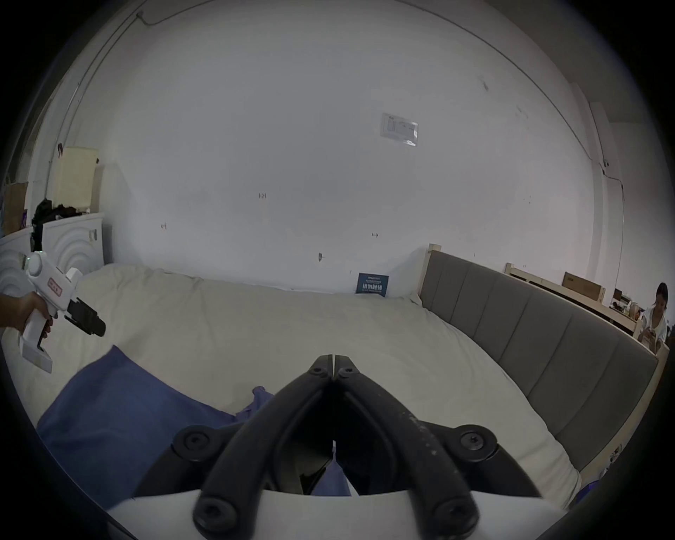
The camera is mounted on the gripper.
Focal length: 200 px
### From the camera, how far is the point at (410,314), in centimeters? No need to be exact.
Approximately 86 centimeters

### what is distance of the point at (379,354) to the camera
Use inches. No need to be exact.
Approximately 22 inches

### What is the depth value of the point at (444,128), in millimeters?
Approximately 918 millimeters

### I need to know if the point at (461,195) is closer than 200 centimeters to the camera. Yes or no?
Yes

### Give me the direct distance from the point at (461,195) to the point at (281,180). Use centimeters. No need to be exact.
Approximately 107 centimeters

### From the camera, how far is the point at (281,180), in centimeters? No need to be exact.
Approximately 92 centimeters

